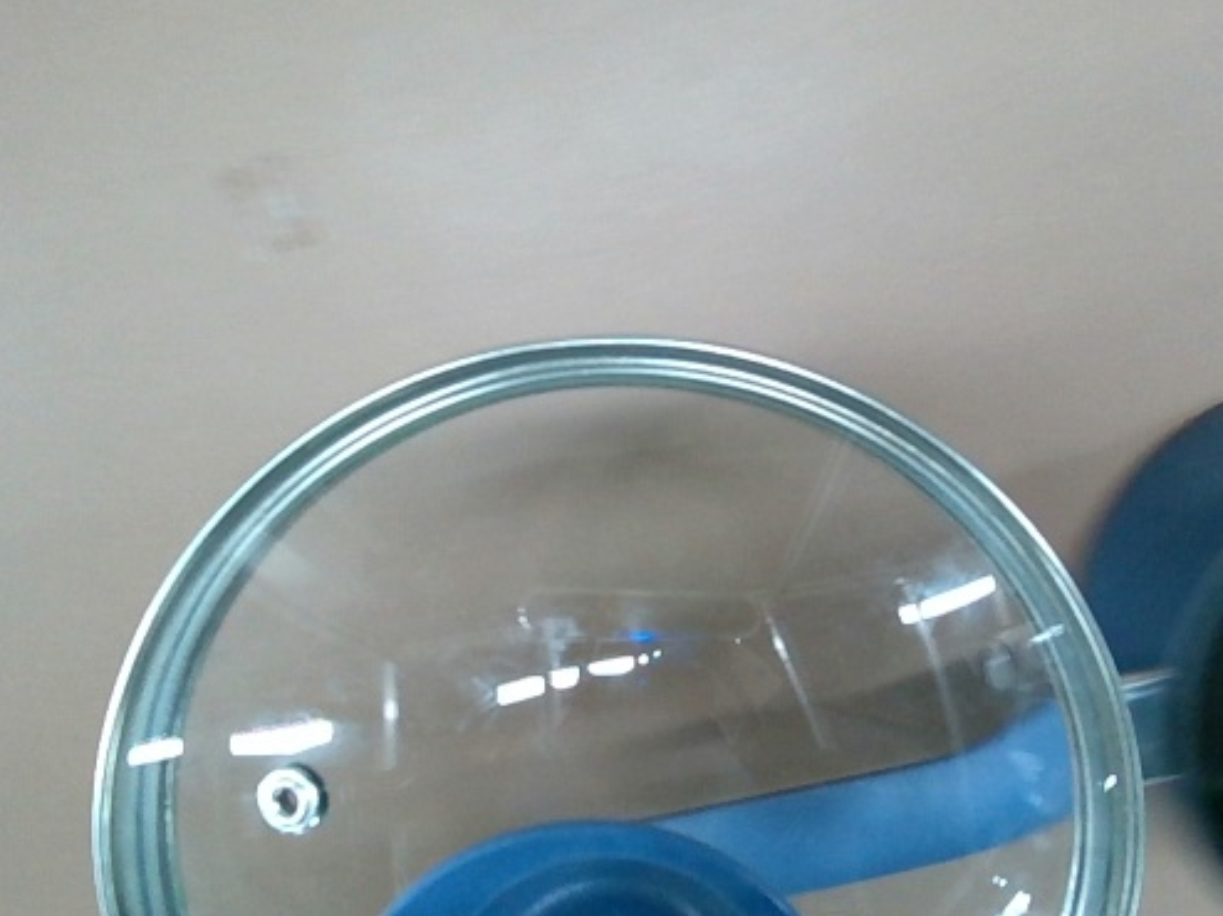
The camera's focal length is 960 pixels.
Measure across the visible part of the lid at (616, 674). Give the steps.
Physical size ~ 17.3 cm
Edge pixels: (125, 666), (1117, 684)
Size in pixels = sqrt((1117 - 125)**2 + (684 - 666)**2) = 992 px
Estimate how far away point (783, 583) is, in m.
0.310
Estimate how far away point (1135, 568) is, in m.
0.306
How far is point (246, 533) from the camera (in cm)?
15.5
